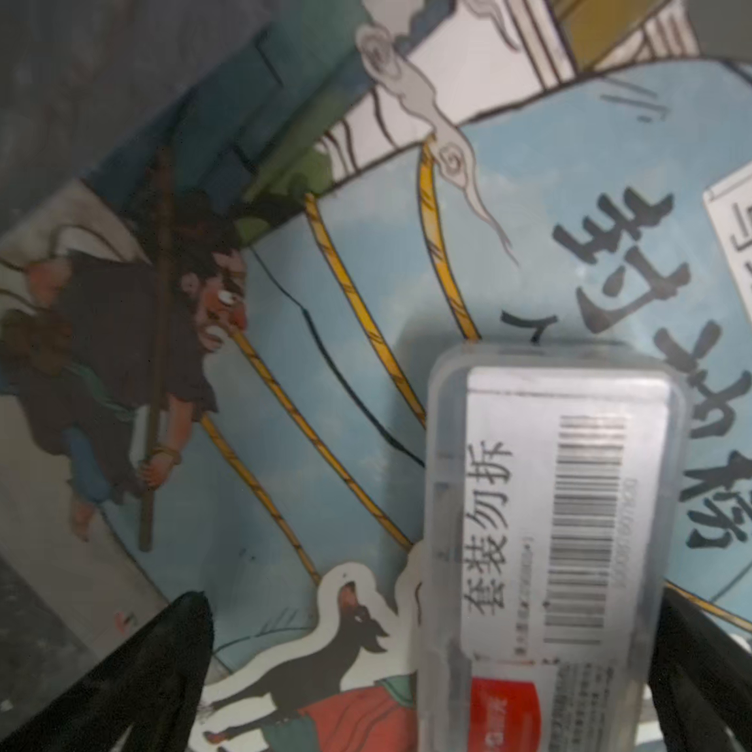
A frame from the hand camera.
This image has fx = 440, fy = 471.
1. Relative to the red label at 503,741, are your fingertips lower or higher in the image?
higher
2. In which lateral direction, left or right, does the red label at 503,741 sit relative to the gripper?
right
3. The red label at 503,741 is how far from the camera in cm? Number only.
8.4
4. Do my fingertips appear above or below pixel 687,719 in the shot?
above
